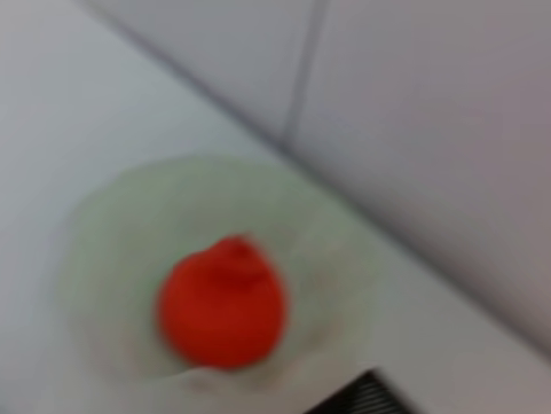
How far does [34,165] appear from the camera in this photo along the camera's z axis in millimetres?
581

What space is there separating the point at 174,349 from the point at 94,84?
1.126 ft

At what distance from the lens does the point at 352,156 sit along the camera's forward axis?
23.91 inches

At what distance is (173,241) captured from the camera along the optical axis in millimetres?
521

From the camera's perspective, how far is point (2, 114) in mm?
629

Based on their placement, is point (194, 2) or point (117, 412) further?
point (194, 2)

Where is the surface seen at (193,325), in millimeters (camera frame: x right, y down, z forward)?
(-51, 74, 432)

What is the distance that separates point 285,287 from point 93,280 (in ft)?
0.448

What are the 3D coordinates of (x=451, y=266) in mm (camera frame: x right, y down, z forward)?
(146, 49, 570)

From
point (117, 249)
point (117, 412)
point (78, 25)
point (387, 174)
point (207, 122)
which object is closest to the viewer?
point (117, 412)

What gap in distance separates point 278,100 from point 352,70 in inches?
3.78

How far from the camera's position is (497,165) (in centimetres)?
50.8

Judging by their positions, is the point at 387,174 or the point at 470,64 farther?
the point at 387,174

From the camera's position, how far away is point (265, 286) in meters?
0.444

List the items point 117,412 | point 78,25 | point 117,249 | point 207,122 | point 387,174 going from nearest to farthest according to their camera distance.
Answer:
point 117,412 < point 117,249 < point 387,174 < point 207,122 < point 78,25

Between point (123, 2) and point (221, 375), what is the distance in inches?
18.70

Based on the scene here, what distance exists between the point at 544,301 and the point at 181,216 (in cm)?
28.1

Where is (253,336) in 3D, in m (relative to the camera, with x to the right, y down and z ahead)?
(-0.014, 0.082, 0.439)

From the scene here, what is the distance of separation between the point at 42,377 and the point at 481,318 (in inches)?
12.57

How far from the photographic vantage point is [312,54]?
23.62 inches

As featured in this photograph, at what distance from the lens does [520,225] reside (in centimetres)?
51.1

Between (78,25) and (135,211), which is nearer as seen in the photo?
(135,211)

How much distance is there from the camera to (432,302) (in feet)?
1.759
